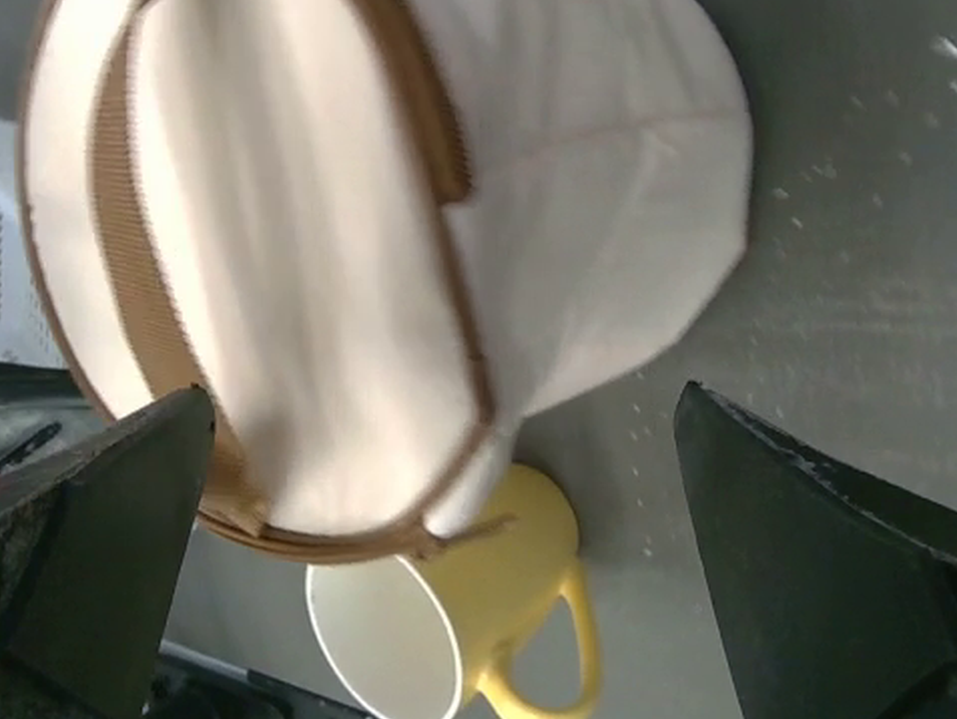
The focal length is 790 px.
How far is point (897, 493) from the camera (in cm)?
9.5
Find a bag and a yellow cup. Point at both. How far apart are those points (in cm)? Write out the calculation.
Bag: at (380, 169), depth ~ 15.2 cm
Yellow cup: at (420, 635), depth ~ 33.3 cm
Offset across the image ~ 16.9 cm
Depth offset = 33.3 - 15.2 = 18.1 cm
Straight-line distance = sqrt(offset across the image**2 + depth offset**2) = sqrt(16.9**2 + 18.1**2) = 24.8 cm
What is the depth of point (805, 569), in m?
0.095
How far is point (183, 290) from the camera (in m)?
0.180
